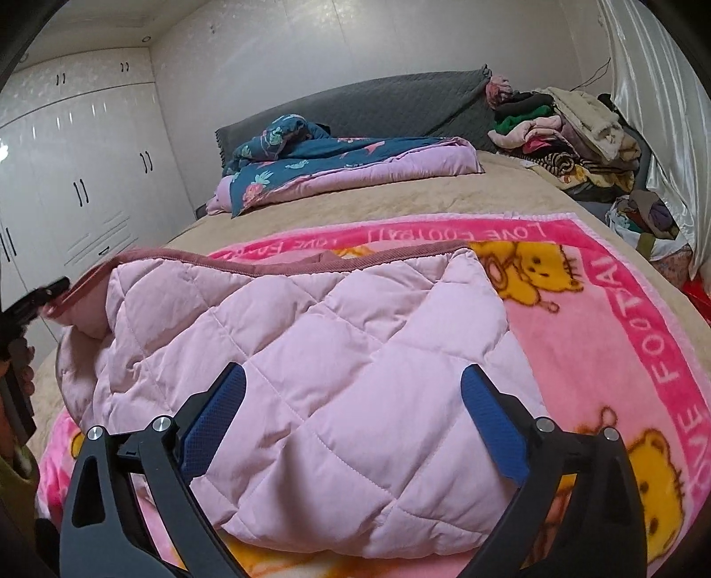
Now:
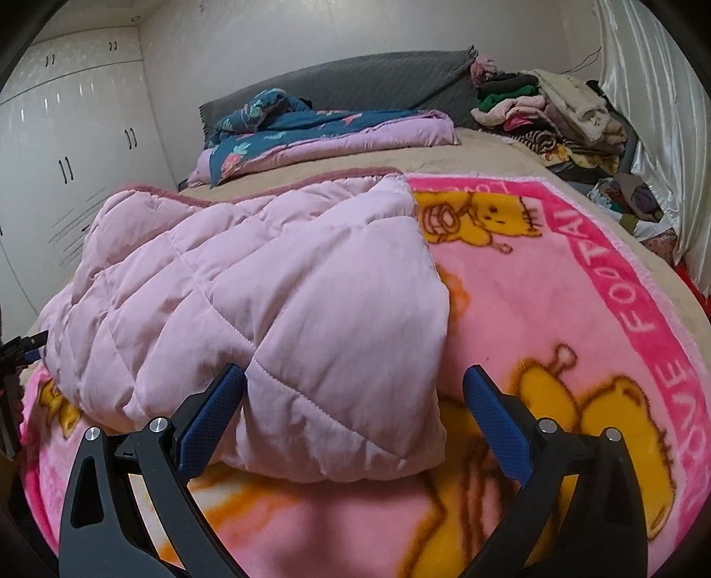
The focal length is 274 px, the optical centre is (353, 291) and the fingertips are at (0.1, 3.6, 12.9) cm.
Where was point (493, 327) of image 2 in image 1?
[550, 398]
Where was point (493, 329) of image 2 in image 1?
[551, 400]
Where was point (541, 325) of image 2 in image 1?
[590, 391]
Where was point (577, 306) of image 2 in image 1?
[618, 366]
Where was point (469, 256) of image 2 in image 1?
[522, 319]
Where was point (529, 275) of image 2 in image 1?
[577, 337]
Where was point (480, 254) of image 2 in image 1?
[531, 315]
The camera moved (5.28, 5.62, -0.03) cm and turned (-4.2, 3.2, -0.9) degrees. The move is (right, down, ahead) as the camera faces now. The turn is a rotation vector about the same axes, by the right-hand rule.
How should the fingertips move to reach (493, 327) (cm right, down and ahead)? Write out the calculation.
Same point in image 1: (550, 398)
Lens distortion: too large to triangulate
Depth ≈ 20.7 cm
Right of the camera ≈ 11.7 cm
Down from the camera ≈ 3.0 cm
From the fingertips = (right, down, depth) - fingertips = (11.7, 3.0, 20.7) - (0.1, 3.6, 12.9) = (11.6, -0.6, 7.8) cm
Between the fingers? no
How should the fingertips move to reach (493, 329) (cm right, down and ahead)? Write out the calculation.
Same point in image 1: (551, 400)
Lens distortion: too large to triangulate
Depth ≈ 20.5 cm
Right of the camera ≈ 11.7 cm
Down from the camera ≈ 3.1 cm
From the fingertips = (right, down, depth) - fingertips = (11.7, 3.1, 20.5) - (0.1, 3.6, 12.9) = (11.6, -0.5, 7.6) cm
Between the fingers? no
